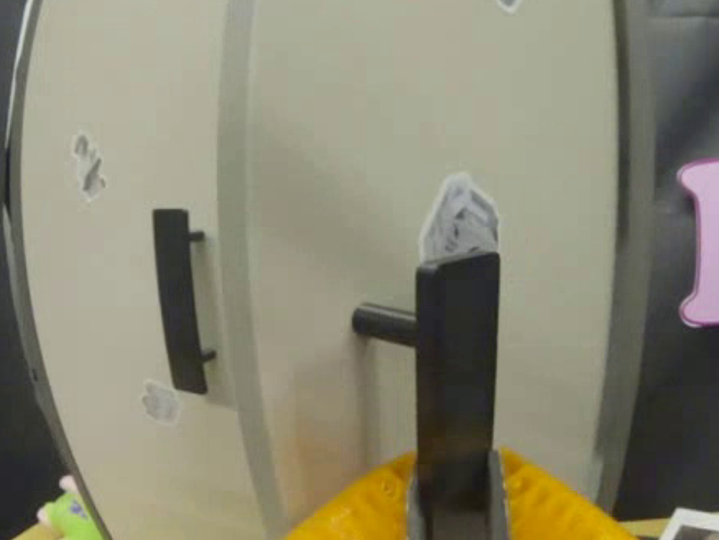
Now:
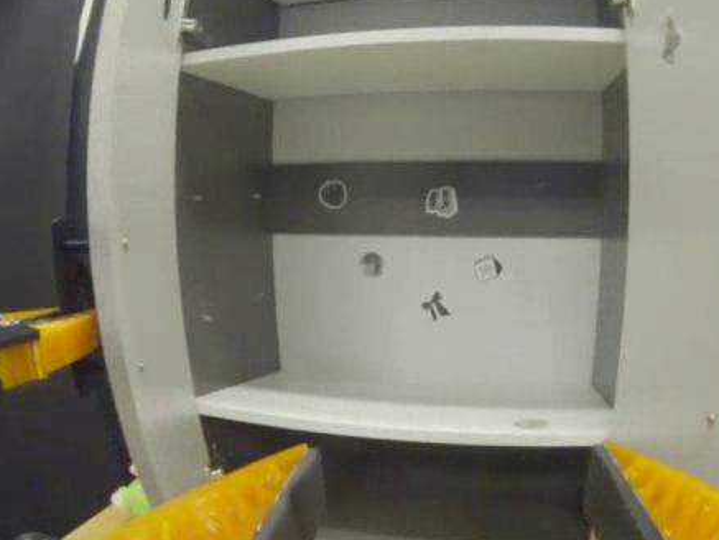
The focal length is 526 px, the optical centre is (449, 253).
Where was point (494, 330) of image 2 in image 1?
hidden
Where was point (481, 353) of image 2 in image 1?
hidden
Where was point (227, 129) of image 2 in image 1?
hidden
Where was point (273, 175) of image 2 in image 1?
hidden
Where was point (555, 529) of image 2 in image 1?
out of view
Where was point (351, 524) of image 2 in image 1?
out of view
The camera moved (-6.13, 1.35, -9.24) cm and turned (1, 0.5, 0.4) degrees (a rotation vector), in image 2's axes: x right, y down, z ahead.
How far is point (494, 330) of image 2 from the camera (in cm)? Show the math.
Same point in image 1: hidden, so can't triangulate
Depth ≈ 59.1 cm
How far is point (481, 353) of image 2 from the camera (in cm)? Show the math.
Same point in image 1: hidden, so can't triangulate
Depth ≈ 59.6 cm
